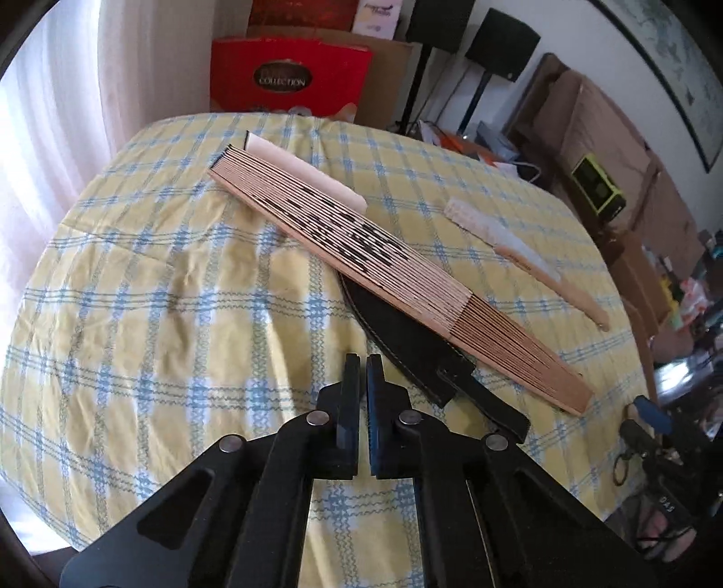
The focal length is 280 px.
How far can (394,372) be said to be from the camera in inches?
5.09

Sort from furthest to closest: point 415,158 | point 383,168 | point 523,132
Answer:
point 523,132 > point 415,158 > point 383,168

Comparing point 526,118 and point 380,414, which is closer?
point 380,414

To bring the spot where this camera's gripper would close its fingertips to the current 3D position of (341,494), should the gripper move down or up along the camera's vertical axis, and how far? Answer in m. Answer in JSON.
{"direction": "down", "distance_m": 0.047}

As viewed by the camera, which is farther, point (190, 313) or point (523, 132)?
point (523, 132)

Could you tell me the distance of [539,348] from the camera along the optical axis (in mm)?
135

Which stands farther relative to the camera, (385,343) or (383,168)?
(383,168)

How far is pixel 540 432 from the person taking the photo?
0.12 meters

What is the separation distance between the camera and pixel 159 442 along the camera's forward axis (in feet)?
0.27

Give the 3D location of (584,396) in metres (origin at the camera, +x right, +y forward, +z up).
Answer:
(0.151, 0.131, -0.070)

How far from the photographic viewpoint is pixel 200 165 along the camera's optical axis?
0.18 metres

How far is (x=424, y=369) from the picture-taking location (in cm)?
12.9

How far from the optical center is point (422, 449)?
6.6 cm

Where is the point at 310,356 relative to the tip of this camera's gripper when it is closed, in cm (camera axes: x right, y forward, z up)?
(-2.2, -0.7, 0.5)

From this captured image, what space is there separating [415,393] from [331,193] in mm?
112

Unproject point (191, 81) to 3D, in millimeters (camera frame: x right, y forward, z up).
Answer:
(-257, 277, 322)

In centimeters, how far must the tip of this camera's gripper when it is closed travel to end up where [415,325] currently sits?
3.5

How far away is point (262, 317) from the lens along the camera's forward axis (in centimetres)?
12.8

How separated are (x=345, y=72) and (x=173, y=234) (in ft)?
1.54

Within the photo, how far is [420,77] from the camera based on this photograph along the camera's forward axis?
0.62 metres

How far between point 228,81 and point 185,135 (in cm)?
32.3

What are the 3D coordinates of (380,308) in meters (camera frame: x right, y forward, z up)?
(0.011, 0.142, -0.008)

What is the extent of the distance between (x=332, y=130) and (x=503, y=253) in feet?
0.66

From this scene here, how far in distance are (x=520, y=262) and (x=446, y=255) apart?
72 mm

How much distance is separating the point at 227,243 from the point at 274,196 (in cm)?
3.8

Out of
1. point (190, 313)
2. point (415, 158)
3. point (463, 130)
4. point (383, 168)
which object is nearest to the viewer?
point (190, 313)

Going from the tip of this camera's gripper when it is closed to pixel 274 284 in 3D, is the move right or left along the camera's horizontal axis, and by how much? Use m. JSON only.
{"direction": "left", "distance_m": 0.044}
